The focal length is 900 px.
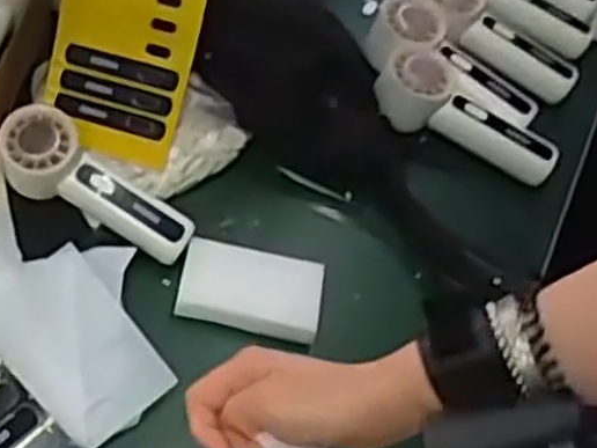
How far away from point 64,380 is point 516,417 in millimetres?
294

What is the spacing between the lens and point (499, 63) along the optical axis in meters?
0.836

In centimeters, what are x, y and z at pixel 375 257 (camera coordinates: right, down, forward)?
(5.7, 2.6, 71.9)

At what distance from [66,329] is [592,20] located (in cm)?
59.7

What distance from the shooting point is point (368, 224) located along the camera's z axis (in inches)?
29.15

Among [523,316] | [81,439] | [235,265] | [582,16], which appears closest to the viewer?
[523,316]

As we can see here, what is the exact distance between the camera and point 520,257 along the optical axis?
75.1 centimetres

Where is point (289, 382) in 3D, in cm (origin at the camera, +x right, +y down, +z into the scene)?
(-0.5, 8.0, 46.5)

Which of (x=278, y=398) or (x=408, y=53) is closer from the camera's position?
(x=278, y=398)

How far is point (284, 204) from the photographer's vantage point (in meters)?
0.737

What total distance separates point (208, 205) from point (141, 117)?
8.7cm

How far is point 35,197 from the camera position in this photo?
26.25 inches

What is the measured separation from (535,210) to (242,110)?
0.825 ft

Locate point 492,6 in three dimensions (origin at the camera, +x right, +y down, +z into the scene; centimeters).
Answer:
(16.9, -19.5, 85.8)

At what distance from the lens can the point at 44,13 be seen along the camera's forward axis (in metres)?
0.773

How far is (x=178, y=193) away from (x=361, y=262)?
150 mm

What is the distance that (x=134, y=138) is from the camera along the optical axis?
691mm

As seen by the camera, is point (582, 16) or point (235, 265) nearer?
point (235, 265)

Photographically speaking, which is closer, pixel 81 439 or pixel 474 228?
pixel 81 439

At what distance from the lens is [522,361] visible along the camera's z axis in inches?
17.62

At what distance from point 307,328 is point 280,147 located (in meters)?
0.166

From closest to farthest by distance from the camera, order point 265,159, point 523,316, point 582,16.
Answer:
point 523,316
point 265,159
point 582,16

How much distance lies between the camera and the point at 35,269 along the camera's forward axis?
0.627 meters
